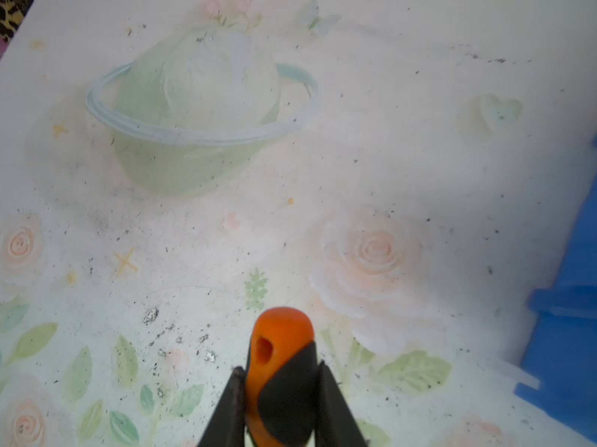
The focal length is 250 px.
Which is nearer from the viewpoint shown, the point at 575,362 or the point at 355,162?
the point at 575,362

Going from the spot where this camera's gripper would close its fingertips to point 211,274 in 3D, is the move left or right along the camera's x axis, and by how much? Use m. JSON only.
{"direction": "left", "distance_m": 0.072}

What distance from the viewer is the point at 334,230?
0.709 ft

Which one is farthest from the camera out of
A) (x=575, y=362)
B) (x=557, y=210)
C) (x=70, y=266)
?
(x=70, y=266)

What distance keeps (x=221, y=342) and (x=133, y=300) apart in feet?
0.311

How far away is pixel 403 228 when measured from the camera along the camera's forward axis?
0.210 metres

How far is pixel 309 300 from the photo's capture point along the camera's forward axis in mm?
209

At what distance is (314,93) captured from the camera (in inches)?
9.43

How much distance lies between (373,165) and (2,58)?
1.550 feet

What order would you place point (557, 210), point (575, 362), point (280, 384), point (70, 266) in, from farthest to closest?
point (70, 266), point (557, 210), point (575, 362), point (280, 384)

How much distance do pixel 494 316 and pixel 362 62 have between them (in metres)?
0.225

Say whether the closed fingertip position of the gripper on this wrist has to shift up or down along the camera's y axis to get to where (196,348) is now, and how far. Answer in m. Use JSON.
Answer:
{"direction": "down", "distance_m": 0.050}

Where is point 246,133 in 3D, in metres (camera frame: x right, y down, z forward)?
(-0.051, -0.081, 0.241)

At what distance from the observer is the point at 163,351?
214 mm

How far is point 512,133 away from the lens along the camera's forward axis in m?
0.213

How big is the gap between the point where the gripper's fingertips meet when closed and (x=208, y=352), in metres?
0.147

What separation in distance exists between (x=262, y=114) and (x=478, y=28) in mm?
199

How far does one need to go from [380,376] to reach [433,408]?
0.041 meters

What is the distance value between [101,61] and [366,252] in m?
0.350

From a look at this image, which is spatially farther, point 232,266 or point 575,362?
point 232,266

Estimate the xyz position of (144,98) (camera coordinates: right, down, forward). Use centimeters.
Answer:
(-16.5, -12.5, 26.1)

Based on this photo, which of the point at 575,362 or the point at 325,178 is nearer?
the point at 575,362

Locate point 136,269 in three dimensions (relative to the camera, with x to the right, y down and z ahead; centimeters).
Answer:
(-15.7, 4.2, 23.0)

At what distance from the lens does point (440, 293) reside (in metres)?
0.199

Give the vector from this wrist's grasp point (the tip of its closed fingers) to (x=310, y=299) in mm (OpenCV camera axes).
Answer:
(17, 7, 116)

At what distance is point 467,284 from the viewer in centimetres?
19.9

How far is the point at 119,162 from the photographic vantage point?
0.827 ft
